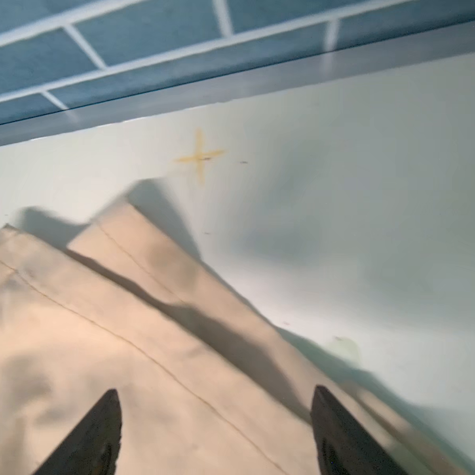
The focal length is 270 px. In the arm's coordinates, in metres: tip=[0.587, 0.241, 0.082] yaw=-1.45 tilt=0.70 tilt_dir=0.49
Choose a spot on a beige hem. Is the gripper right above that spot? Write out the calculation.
Beige hem: pixel (88, 296)
Going straight down, the gripper lands at: (237, 357)
Gap right in the image ≈ -0.094 m
Gap up in the image ≈ 0.033 m
Image right, in the arm's axes = (cos(yaw), sin(yaw)) = (cos(-1.45), sin(-1.45)) = (0.121, -0.993)
Image up, in the arm's axes = (-sin(yaw), cos(yaw)) = (0.993, 0.121)
Move = gap right * image right + gap up * image up = -0.094 * (0.121, -0.993) + 0.033 * (0.993, 0.121) = (0.021, 0.097) m
Target = tip + move = (0.587, 0.241) + (0.021, 0.097) = (0.608, 0.338) m
Length of the move = sqrt(0.021^2 + 0.097^2) = 0.099 m
Lined up (within 0.02 m)? 0.099 >= 0.02, so no
